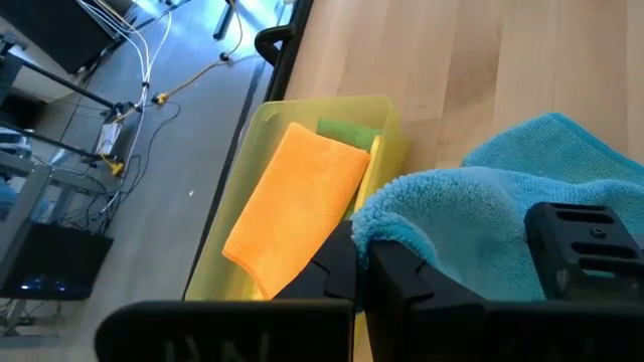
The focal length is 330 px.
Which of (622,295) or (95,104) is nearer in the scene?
(622,295)

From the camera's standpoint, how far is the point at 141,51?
3526mm

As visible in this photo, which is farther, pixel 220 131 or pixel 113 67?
pixel 113 67

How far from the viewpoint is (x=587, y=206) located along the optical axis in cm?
15.2

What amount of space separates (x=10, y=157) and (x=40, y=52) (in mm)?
1903

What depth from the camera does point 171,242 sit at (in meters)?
2.058

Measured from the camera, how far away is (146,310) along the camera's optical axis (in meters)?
0.034

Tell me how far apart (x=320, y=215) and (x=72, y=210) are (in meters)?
3.245

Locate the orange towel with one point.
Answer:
[302, 201]

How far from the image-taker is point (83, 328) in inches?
89.51

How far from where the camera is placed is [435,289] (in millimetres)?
63

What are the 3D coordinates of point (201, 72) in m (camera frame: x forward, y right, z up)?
(2.644, -1.004, 0.908)

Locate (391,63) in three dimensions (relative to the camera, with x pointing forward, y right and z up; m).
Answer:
(0.394, 0.081, 0.146)

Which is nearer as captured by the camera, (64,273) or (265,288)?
(265,288)

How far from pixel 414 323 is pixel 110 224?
3.107m

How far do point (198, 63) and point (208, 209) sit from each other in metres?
1.438

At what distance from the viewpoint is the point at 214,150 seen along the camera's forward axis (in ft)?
7.073

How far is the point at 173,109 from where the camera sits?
2698 mm
